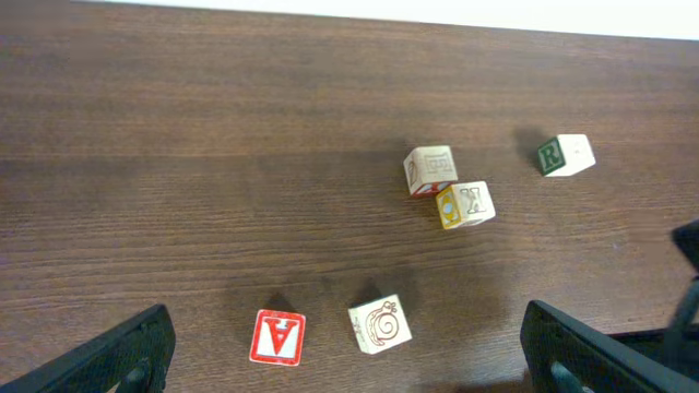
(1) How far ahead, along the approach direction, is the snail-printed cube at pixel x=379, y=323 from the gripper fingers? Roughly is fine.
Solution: Roughly 10 cm
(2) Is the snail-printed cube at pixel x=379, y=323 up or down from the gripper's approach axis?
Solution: Down
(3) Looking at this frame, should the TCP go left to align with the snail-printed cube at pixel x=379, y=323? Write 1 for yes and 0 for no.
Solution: 0
